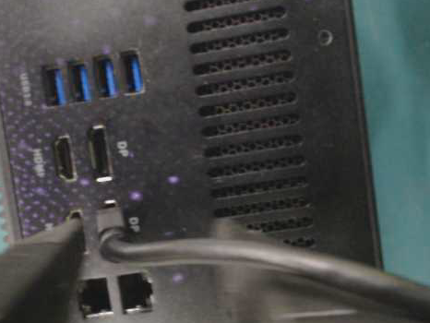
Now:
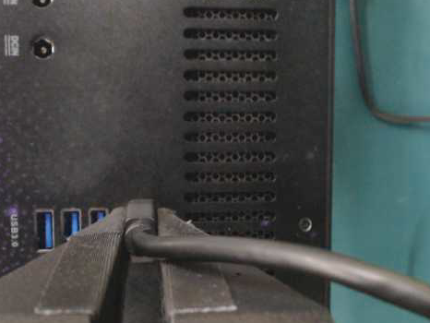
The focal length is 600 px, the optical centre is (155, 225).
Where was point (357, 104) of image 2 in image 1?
out of view
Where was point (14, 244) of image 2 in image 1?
[27, 103]
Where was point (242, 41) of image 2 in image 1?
out of view
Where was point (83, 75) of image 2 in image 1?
out of view
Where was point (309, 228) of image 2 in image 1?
[330, 41]
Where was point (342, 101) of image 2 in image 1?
out of view
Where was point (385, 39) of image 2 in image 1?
out of view
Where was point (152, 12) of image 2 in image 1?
out of view
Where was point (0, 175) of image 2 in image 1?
[6, 38]
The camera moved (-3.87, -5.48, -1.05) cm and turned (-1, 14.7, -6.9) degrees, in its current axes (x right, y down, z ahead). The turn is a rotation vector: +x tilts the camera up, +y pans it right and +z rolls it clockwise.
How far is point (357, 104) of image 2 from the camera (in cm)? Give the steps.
Same point in image 1: out of view, so can't triangulate
Estimated depth: about 38.6 cm
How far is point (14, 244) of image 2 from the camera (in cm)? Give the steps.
Same point in image 1: (27, 103)
Lens distortion: small
Without the rotation = (27, 103) rotated by (1, -14.7, 6.9) degrees = (-129, 55)
Parallax in y = 55 - 244 = -189 px
Pixels from centre = 55 - 225 = -170 px
Depth = (focal length * move down - pixels from centre * move ahead) / parallax = (600 * (-5.48) - (-170) * (-1.05)) / (-189) = (-3288 - 178.5) / (-189) = -3466.5 / (-189) = 18.3 cm
